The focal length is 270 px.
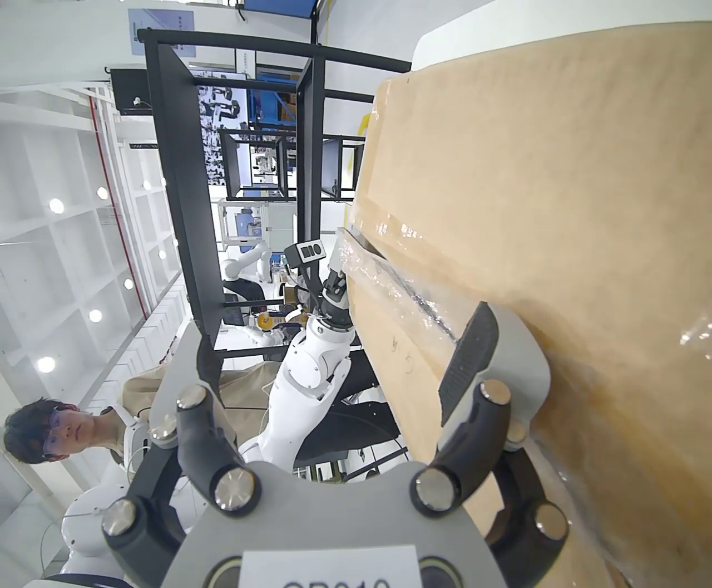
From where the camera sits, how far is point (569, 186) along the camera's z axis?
8.4 cm

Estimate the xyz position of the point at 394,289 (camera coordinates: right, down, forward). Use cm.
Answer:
(3.3, 0.0, 19.0)

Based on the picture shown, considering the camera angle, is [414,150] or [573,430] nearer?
[573,430]

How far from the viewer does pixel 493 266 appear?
0.365 feet

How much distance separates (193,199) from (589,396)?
2.660ft

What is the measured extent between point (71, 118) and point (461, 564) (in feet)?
19.53

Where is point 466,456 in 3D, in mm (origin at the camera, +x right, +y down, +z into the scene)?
(28, 39, 61)

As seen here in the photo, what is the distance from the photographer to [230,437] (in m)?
0.07

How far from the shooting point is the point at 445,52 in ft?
1.25

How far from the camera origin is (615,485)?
0.229ft

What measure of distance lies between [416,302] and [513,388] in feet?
0.31

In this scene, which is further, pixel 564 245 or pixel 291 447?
pixel 291 447

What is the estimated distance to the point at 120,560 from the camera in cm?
5.0

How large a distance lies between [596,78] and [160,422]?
0.544ft

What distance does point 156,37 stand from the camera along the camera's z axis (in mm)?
468

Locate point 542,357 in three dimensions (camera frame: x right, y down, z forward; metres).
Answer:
(0.057, 0.020, 0.076)

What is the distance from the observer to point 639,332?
0.225 feet

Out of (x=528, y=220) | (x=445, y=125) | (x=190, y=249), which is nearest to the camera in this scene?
(x=528, y=220)

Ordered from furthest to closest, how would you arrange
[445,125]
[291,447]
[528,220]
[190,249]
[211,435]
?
[190,249] > [291,447] > [445,125] > [528,220] > [211,435]

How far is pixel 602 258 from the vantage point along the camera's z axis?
0.08m

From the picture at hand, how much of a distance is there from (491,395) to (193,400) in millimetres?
82

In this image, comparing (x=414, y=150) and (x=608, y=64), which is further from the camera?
(x=414, y=150)

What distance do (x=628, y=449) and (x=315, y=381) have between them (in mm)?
404
